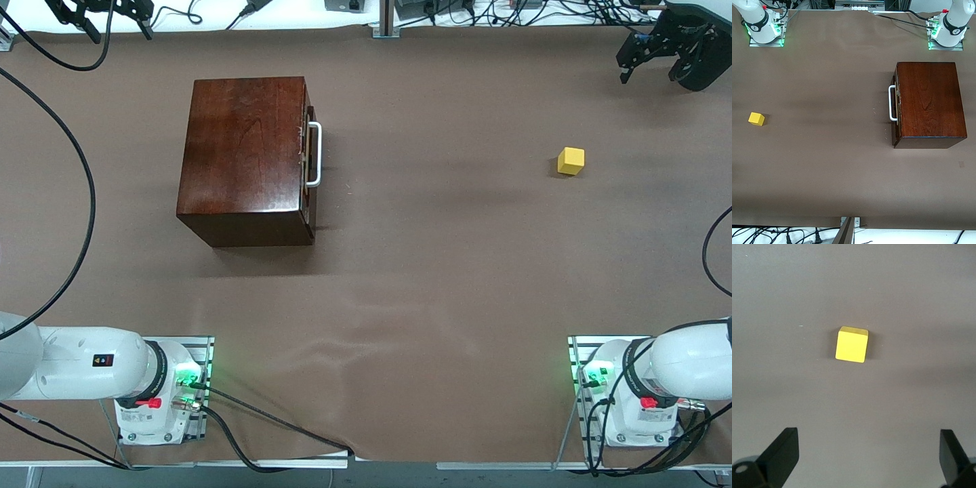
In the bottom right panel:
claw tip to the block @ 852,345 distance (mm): 252
